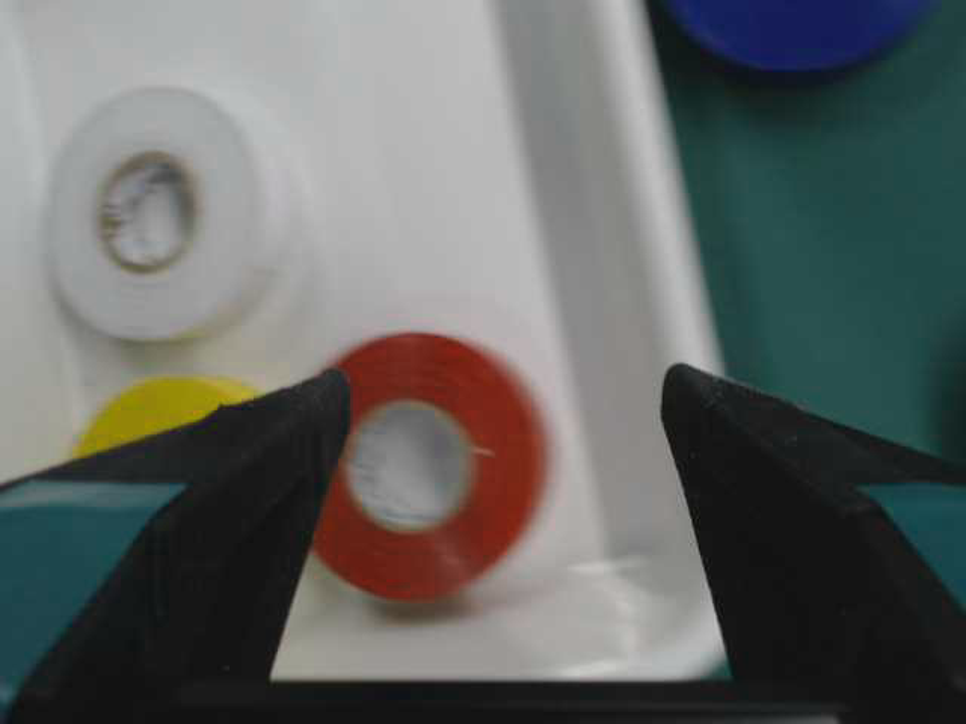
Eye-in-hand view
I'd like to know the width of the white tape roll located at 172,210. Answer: 7.7 cm
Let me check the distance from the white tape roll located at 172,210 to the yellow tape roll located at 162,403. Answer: 6.2 cm
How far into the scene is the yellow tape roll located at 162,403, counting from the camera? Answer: 28.6 cm
